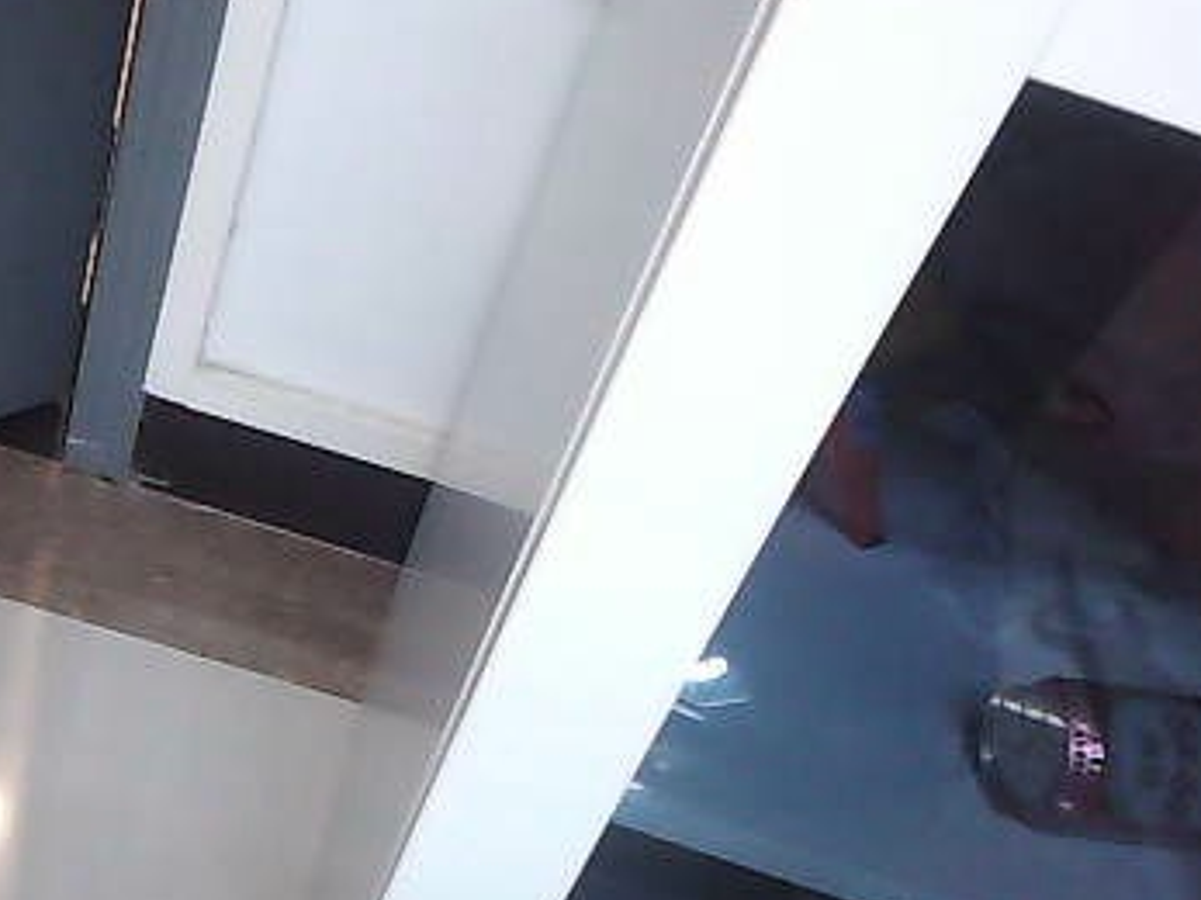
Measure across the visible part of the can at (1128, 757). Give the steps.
Actual size: about 6.8 cm
Edges: (1119, 843), (1136, 688)
Size in pixels = sqrt((1136 - 1119)^2 + (843 - 688)^2) = 156 px
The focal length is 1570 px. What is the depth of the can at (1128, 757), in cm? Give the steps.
Distance = focal length * actual size / size in pixels = 1570 * 6.8 / 156 = 68.4 cm
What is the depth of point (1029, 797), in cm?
68.0
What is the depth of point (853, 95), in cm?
43.8
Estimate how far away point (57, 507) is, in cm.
137.3
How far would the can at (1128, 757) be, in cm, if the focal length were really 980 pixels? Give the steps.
Distance = focal length * actual size / size in pixels = 980 * 6.8 / 156 = 42.7 cm
